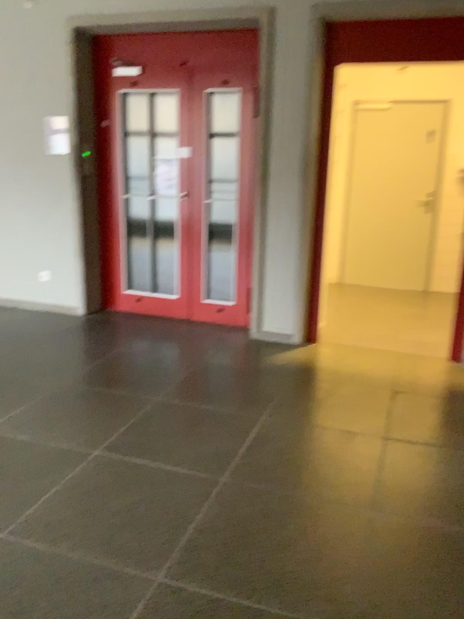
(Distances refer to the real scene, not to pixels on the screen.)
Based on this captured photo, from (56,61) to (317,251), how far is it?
2.67 m

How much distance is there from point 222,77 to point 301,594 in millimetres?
3775

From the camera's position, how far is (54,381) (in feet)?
12.3

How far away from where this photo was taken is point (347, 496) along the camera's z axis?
261 centimetres

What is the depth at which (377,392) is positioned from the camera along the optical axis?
3.74 metres

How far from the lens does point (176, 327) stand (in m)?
4.94

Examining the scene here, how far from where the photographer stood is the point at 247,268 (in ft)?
15.9

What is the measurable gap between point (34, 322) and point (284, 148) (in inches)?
101

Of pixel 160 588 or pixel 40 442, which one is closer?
pixel 160 588

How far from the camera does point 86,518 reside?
2415 millimetres

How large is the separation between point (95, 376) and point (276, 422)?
51.6 inches

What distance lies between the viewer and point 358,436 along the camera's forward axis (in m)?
3.16

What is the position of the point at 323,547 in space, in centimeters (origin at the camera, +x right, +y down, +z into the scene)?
(35, 92, 227)

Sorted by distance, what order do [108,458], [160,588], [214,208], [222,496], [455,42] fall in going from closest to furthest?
[160,588]
[222,496]
[108,458]
[455,42]
[214,208]

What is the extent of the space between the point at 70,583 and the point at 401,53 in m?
3.73

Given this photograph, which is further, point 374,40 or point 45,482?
point 374,40

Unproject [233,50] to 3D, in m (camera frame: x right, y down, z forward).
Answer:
(0.01, -2.02, 4.46)

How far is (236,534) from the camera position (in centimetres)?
233

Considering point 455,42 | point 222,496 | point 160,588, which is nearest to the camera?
point 160,588

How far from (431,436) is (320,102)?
2.46m

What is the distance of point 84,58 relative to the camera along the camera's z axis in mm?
4735

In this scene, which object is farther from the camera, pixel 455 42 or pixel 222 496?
pixel 455 42

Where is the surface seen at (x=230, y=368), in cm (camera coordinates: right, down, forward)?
(-1, 41, 409)
